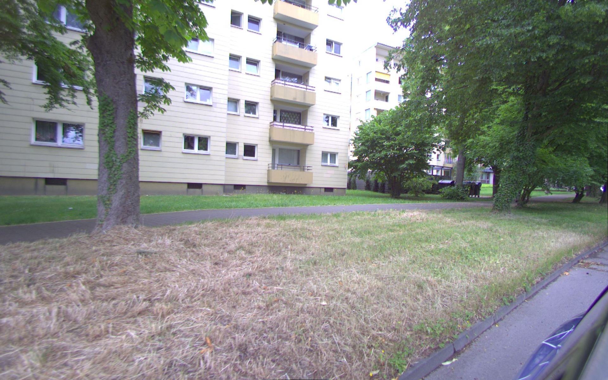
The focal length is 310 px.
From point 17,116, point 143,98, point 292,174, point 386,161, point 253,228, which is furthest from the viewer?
point 386,161

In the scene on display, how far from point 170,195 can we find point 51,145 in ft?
18.3

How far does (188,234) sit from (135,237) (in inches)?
32.9

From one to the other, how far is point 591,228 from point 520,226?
2.40 m

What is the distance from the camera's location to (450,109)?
13.7 meters

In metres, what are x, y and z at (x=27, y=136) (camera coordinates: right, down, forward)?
(-12.02, -2.14, 13.88)

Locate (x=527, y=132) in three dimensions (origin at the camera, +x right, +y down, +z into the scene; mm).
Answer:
(8253, -1867, 11394)

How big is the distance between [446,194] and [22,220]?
78.9 feet

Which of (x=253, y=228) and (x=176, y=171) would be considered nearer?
(x=253, y=228)

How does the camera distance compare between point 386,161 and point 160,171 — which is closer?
point 160,171

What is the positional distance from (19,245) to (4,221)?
3.58 m

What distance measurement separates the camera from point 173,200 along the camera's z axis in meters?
13.7

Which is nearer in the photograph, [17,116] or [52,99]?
[52,99]

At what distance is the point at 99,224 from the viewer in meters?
5.09

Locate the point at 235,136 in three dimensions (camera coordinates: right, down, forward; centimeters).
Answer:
(-405, -299, 1964)

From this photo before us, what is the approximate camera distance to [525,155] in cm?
1133

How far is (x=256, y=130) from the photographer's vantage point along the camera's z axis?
20.3 meters

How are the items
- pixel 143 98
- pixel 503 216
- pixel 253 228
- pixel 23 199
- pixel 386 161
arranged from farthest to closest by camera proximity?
pixel 386 161 → pixel 23 199 → pixel 503 216 → pixel 253 228 → pixel 143 98

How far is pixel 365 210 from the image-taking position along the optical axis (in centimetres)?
1136

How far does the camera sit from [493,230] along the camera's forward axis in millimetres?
7624

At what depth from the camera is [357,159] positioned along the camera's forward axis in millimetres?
23924

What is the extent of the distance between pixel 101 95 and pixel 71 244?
225 cm

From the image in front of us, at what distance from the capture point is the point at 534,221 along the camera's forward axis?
32.4 feet
